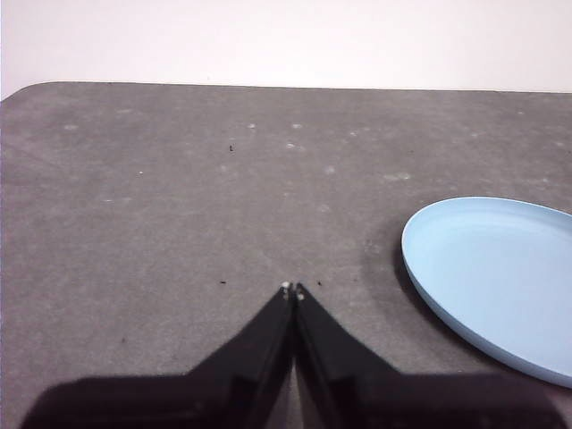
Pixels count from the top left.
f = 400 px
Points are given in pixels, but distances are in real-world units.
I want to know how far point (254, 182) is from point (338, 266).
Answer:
Just about 15.3 centimetres.
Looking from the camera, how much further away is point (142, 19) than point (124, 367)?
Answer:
Looks like 41.7 centimetres.
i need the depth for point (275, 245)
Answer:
Its depth is about 34.1 centimetres.
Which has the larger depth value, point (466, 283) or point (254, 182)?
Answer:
Point (254, 182) is the farther one.
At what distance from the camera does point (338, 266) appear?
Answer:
32.4 centimetres from the camera.
